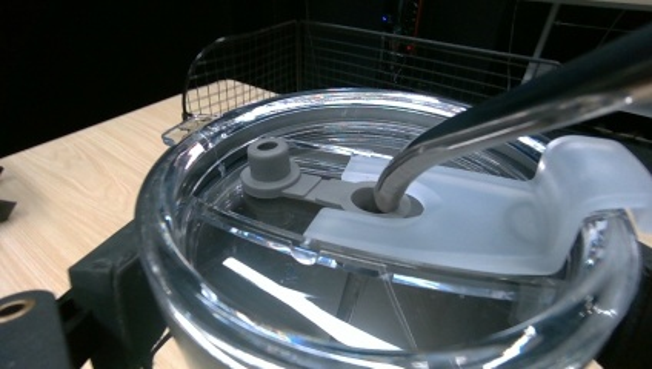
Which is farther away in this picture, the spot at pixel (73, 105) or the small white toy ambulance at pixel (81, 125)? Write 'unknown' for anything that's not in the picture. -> unknown
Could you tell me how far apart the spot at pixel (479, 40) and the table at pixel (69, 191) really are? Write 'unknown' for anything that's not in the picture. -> 174.1 cm.
